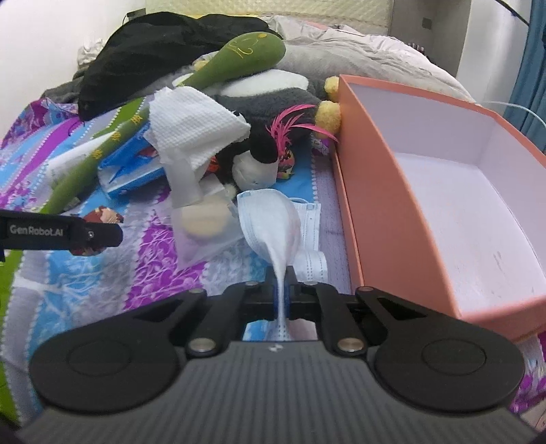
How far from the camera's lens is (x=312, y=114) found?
0.288m

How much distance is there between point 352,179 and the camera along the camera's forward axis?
0.773 ft

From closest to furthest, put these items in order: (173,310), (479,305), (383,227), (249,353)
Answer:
1. (249,353)
2. (173,310)
3. (383,227)
4. (479,305)

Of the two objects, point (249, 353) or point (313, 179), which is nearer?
point (249, 353)

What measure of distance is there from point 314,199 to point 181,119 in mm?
175

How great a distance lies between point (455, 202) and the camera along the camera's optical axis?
0.296 m

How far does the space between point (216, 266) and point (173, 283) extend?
0.043m

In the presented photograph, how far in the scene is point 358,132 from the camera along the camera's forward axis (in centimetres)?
22.0

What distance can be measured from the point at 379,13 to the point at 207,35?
1600 mm

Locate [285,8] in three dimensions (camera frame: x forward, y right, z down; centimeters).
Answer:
(135.8, 6.1, -140.9)

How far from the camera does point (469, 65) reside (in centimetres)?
119.7

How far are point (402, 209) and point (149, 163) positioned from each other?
0.269 meters

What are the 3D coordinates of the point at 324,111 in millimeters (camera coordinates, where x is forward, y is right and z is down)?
(286, 57, -120)

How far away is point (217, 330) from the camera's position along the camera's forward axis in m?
0.062

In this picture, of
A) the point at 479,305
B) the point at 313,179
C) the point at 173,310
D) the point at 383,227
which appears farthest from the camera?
the point at 313,179

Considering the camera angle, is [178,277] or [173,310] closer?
[173,310]

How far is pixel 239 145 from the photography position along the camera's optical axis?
10.83 inches

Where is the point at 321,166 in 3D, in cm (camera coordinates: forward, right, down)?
(34.3, 6.1, -6.1)

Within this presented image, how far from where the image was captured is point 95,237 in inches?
5.14

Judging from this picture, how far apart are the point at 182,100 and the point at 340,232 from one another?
0.733ft

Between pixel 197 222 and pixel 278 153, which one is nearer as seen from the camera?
pixel 197 222

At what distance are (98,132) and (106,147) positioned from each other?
0.193 m

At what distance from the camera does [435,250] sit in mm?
92
